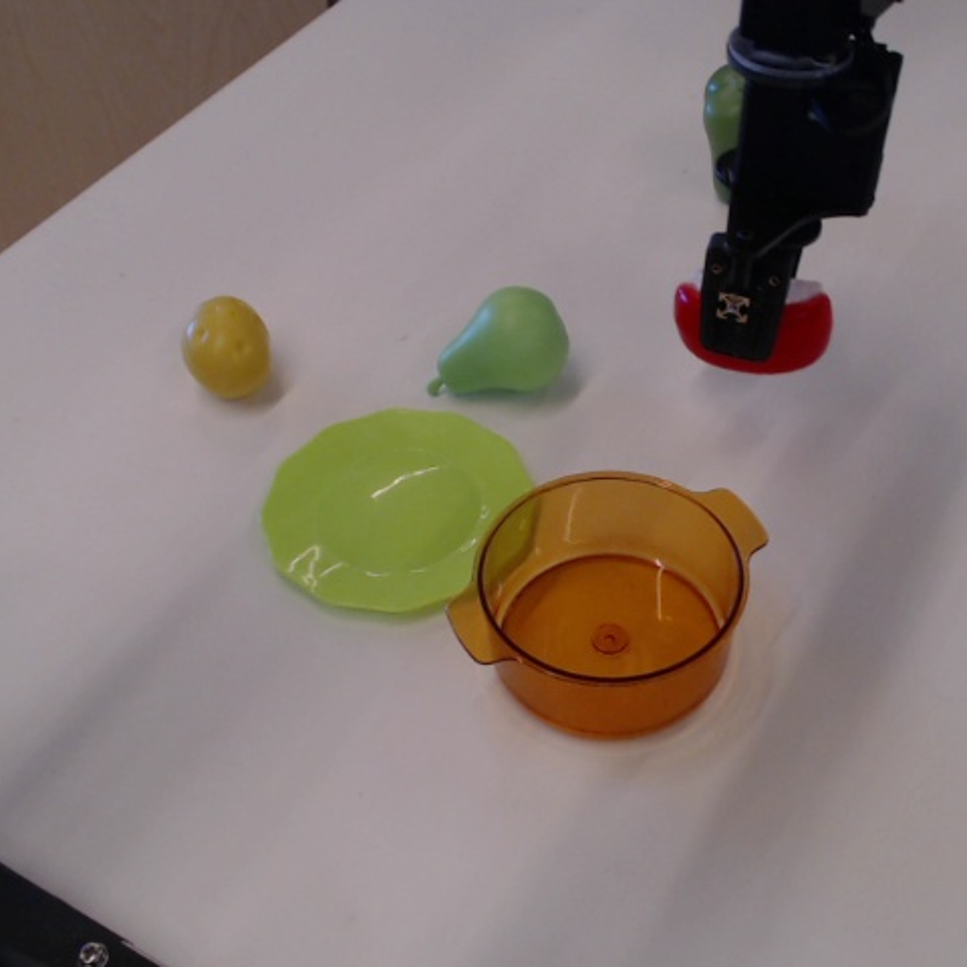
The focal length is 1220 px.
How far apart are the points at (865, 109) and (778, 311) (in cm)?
7.1
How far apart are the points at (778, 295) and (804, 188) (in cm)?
3.6
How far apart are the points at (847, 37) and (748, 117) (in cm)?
3.9
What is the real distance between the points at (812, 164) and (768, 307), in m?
0.048
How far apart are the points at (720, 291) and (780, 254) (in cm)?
2.7
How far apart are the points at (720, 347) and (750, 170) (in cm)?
6.6
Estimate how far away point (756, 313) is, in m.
0.417
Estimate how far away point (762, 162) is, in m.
0.402
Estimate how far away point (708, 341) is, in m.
0.436
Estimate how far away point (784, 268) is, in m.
0.404
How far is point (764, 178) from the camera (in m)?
0.406
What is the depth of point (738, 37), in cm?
39.1
